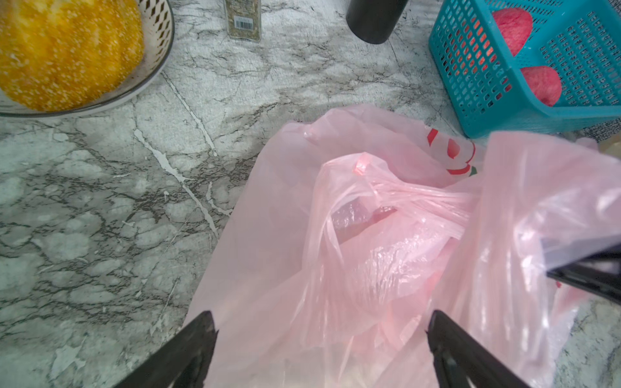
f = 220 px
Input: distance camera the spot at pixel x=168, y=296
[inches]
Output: 7.4 inches
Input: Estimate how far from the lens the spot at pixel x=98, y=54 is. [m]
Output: 0.181 meters
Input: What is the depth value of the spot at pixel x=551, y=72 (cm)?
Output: 31.0 centimeters
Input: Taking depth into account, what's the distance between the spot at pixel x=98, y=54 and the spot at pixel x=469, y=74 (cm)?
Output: 41.8 centimeters
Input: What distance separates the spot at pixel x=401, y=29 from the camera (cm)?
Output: 37.5 centimeters
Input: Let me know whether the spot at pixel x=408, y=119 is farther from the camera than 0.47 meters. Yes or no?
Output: No
